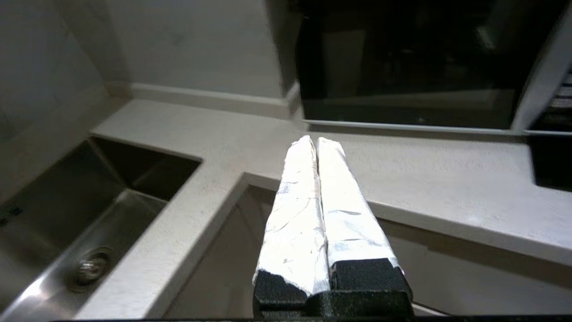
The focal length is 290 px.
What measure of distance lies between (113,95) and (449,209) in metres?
0.925

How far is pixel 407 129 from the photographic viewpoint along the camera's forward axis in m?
0.533

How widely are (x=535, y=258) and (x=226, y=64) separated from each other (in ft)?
2.084

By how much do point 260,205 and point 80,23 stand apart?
2.152 ft

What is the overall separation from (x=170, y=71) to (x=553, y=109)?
0.765 metres

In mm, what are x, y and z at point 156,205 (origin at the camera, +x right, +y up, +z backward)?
(-374, -116, -832)

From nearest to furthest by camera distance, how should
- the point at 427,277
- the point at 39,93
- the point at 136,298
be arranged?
the point at 136,298
the point at 427,277
the point at 39,93

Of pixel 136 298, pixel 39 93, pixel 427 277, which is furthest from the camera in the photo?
pixel 39 93

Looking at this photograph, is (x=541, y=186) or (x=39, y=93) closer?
(x=541, y=186)

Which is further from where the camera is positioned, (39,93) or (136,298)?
(39,93)

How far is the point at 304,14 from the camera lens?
1.449 feet

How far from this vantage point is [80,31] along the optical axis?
753 mm

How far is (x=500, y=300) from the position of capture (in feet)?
1.679

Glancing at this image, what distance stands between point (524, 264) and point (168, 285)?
52.6 centimetres

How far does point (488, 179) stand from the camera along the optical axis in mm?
456

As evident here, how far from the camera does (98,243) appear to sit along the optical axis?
2.572 feet

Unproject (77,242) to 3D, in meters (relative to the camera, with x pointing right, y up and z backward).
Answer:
(-0.580, -0.215, -0.797)

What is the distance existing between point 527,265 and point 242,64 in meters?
0.603

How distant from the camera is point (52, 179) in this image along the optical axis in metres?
0.728

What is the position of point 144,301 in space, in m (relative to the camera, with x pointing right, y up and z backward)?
(-0.201, -0.194, -0.408)

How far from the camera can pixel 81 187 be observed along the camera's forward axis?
2.582 ft

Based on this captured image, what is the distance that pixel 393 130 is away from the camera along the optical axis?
0.563 metres
